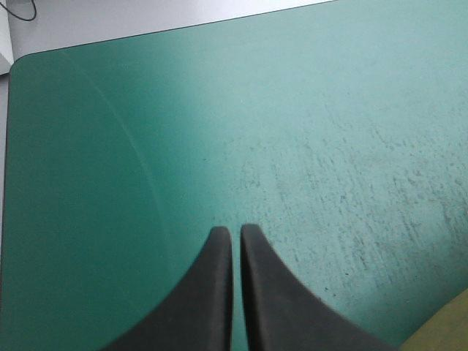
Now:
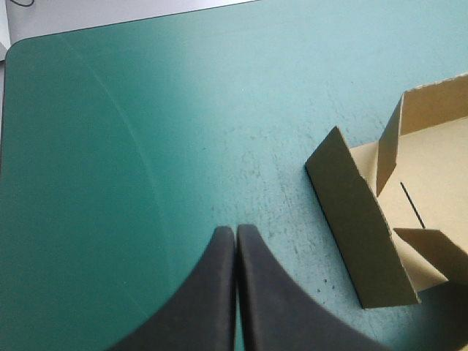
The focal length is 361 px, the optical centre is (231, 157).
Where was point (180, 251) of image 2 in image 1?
[181, 261]
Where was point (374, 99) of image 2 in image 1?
[370, 110]
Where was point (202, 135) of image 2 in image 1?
[203, 146]
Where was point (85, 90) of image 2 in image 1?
[87, 103]
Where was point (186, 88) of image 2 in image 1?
[186, 100]
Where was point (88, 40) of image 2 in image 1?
[89, 54]
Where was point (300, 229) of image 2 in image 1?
[300, 238]
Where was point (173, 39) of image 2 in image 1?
[173, 53]
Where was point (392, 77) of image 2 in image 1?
[387, 88]
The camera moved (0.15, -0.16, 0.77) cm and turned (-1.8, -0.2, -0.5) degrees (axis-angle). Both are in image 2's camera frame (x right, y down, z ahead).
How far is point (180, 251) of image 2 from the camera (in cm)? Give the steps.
Same point in image 1: (181, 261)
Lens distortion: small
Corrected for the turn = (181, 261) rotated by (1.8, 0.2, 0.5) degrees = (182, 248)
Shift in y = 248 - 251 = -3 px, too small to triangulate
Depth by eye ~ 42.9 cm
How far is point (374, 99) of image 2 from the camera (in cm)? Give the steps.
Same point in image 1: (370, 110)
Lens distortion: small
Corrected for the turn = (370, 110) rotated by (1.8, 0.2, 0.5) degrees = (373, 100)
Shift in x = 373 - 374 = -1 px, too small to triangulate
Depth by eye ~ 50.7 cm
